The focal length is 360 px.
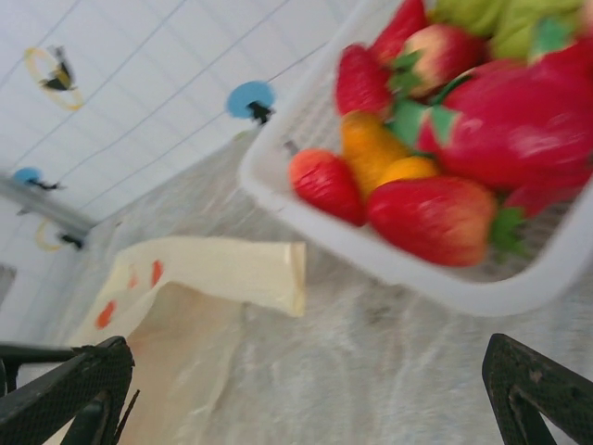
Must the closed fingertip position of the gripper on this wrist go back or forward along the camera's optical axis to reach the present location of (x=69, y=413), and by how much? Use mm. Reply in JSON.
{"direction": "back", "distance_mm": 24}

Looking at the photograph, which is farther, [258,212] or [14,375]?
[258,212]

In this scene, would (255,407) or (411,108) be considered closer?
(411,108)

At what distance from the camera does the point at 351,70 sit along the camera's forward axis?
30.5cm

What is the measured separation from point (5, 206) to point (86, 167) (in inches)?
8.53

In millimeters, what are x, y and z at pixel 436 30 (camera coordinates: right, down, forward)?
(100, -141, 263)

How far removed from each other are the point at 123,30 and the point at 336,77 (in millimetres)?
370

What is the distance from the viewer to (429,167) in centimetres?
25.4

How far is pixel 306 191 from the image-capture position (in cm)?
27.7

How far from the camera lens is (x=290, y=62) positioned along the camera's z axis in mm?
536

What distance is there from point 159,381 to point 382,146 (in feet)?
1.156

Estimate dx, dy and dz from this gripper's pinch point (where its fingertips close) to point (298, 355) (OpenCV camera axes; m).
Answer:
(-0.003, 0.081, 0.220)

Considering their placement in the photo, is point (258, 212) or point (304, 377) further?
point (258, 212)

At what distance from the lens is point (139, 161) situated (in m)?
0.720

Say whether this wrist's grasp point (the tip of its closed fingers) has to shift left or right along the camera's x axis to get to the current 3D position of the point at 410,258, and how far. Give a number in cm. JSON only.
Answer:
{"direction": "right", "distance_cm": 5.2}

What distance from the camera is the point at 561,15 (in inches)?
8.33

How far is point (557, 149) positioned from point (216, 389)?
13.32 inches

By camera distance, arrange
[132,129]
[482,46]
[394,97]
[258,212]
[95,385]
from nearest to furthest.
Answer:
[95,385] → [482,46] → [394,97] → [258,212] → [132,129]

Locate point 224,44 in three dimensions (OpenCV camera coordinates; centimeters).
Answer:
(-10.9, -25.8, 51.9)

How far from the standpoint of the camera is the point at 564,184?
188 mm

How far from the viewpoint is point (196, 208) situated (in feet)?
1.881

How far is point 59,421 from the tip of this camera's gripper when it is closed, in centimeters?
5.5

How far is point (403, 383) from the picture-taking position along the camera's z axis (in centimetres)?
25.0

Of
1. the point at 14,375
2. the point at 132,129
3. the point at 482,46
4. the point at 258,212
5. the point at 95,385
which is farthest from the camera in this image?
the point at 132,129

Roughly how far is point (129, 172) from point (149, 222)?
6.18 inches

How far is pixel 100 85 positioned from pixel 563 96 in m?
0.629

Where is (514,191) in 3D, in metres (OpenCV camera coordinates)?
(0.122, -0.018, 0.204)
